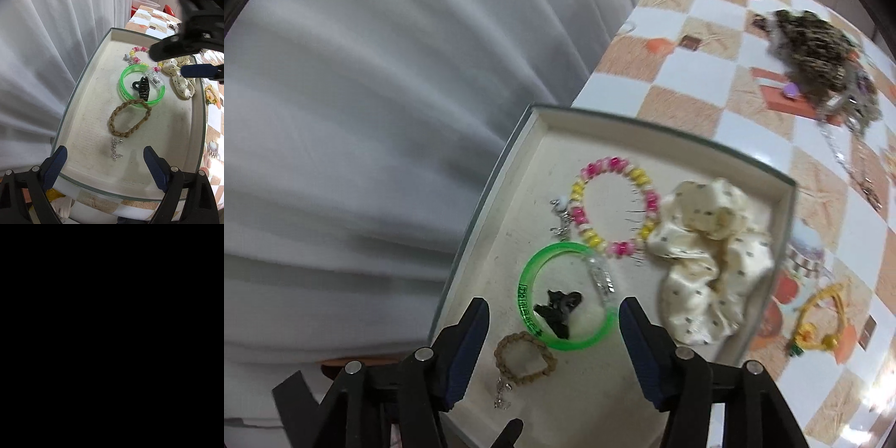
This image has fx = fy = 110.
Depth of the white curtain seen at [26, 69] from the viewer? Along the camera's viewing axis, the white curtain seen at [26, 69] is 27 cm out.
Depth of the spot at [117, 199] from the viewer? Along the camera's viewing axis, the spot at [117, 199] is 12 cm out.
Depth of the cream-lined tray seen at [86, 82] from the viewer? Along the camera's viewing axis, the cream-lined tray seen at [86, 82] is 17 cm out.
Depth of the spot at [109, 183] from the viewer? Along the camera's viewing axis, the spot at [109, 183] is 13 cm out.
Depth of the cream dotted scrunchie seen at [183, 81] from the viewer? Along the camera's viewing axis, the cream dotted scrunchie seen at [183, 81] is 16 cm out.
